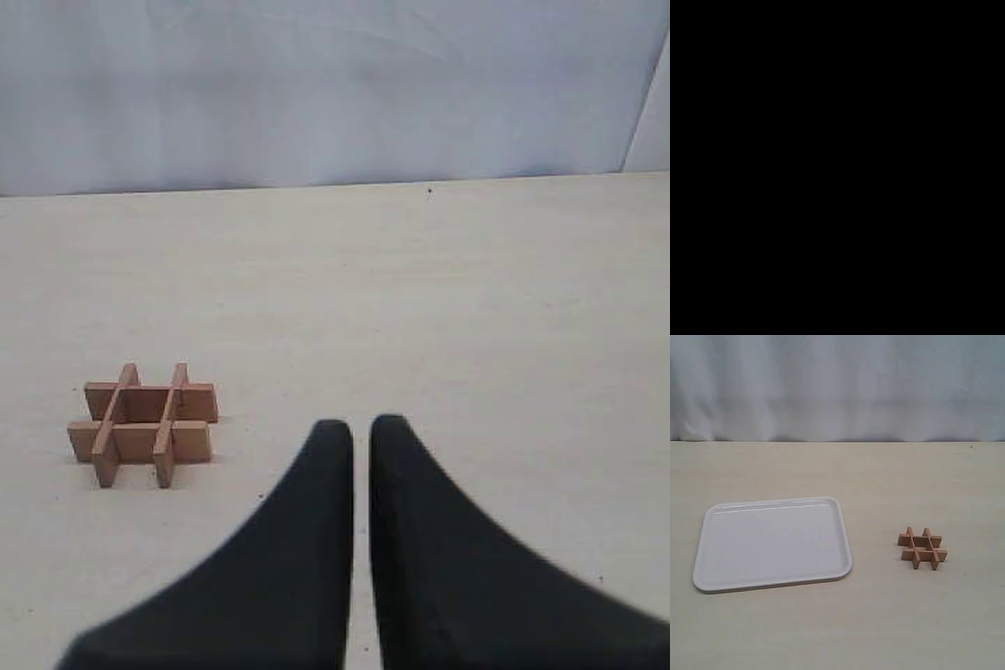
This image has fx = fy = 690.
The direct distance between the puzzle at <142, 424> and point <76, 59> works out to 0.38 meters.
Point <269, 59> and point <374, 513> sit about 0.59 meters from each other.
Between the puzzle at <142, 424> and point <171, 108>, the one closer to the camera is the puzzle at <142, 424>.
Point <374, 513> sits 0.10 meters from the camera.
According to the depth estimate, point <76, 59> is 0.61 meters from the camera.
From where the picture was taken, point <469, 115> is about 0.66 meters away.
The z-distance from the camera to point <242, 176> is 0.69 meters.
